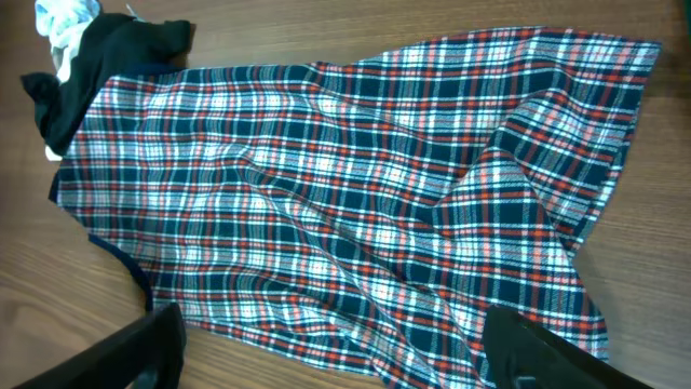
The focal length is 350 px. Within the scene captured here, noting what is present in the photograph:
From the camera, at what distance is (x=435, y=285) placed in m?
0.346

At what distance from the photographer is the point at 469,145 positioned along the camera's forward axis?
1.206ft

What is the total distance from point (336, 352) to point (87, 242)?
46.0 centimetres

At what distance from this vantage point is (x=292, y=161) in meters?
0.433

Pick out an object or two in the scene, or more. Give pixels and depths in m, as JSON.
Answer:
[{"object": "plaid garment", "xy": [355, 184], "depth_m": 0.405}]

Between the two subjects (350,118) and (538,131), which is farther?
(350,118)

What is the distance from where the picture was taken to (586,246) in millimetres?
321

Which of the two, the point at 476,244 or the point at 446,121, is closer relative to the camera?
the point at 476,244

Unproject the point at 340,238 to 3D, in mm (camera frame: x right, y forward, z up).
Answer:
(-2, 376, -48)

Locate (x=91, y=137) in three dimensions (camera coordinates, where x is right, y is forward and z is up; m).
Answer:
(-0.367, 0.508, 0.082)

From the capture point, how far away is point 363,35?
17.06 inches

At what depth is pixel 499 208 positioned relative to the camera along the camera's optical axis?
329 millimetres

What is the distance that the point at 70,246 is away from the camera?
580mm

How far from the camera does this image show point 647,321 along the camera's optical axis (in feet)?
0.981

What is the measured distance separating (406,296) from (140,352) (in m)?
0.301

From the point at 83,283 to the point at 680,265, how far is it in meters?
0.757

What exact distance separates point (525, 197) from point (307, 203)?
22.5cm
